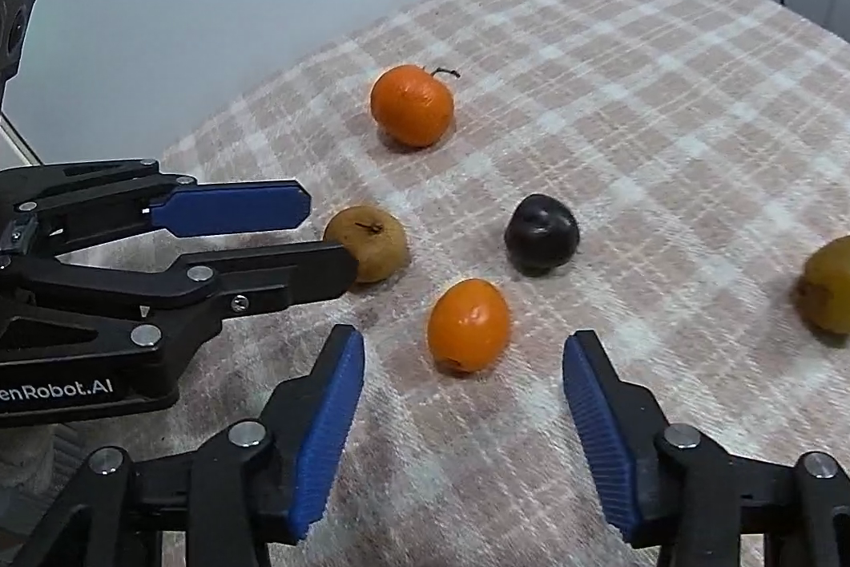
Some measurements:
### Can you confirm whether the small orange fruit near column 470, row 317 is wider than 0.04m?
no

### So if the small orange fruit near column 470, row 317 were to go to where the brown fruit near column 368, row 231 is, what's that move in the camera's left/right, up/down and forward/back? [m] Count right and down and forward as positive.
(-0.034, -0.024, +0.023)

